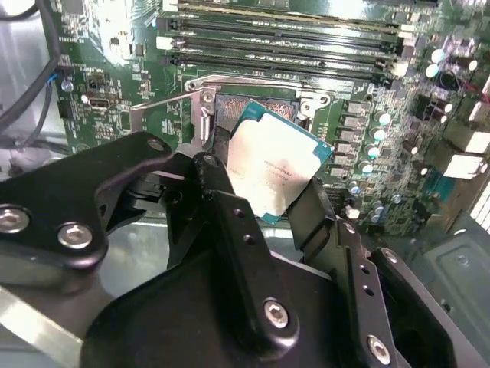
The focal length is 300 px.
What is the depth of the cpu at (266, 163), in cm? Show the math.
Real span ≈ 4.3 cm
Opposite edges: (229, 141), (304, 187)
Apparent span = √((304 - 229)² + (187 - 141)²) = 88 px
Depth = focal length · real span / apparent span = 300 · 4.3 / 88 = 14.7 cm
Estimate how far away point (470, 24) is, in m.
0.193
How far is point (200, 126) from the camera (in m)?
0.217
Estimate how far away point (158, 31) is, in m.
0.187
